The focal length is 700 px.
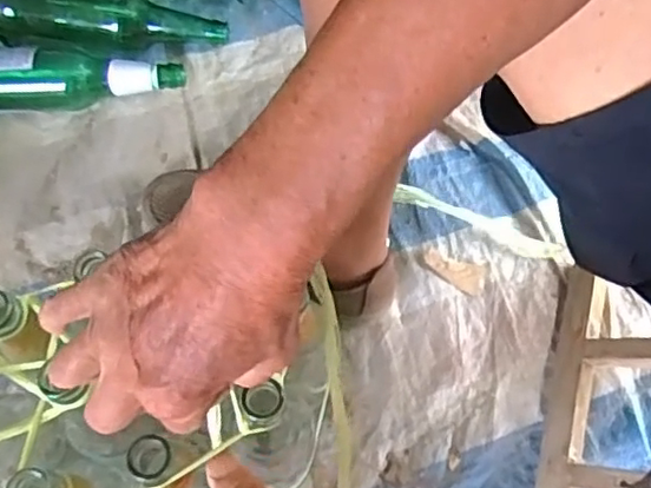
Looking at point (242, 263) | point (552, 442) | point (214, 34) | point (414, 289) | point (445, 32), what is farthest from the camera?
point (214, 34)

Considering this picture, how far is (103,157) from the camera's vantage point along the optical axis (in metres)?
0.778

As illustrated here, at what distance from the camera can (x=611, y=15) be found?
0.322 metres

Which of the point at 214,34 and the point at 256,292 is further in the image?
the point at 214,34

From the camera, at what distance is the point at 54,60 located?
0.778 meters

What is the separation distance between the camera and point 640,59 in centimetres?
32.7

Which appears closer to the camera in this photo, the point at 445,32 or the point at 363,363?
the point at 445,32

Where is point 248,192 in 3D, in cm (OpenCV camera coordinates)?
(-3.2, -2.1, 28.9)

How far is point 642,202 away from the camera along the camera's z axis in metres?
0.349

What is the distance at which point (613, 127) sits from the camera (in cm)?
34.3

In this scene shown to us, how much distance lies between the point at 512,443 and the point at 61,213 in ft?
1.695

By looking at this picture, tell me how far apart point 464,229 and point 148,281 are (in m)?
0.464

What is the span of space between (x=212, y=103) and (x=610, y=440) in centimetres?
54.7

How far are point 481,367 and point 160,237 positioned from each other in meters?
0.441

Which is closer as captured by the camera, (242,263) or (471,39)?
(471,39)

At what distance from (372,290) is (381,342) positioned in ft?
0.236

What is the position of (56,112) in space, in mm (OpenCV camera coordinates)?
(-313, -153, 804)

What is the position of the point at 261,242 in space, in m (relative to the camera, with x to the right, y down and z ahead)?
(-0.027, -0.001, 0.293)

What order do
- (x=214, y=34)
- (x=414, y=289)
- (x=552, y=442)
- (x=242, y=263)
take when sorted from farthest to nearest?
(x=214, y=34)
(x=414, y=289)
(x=552, y=442)
(x=242, y=263)

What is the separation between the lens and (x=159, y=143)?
30.99 inches

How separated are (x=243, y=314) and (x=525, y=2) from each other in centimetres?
17.4

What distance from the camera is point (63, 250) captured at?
0.743 metres

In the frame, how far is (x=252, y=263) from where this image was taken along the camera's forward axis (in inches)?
11.79
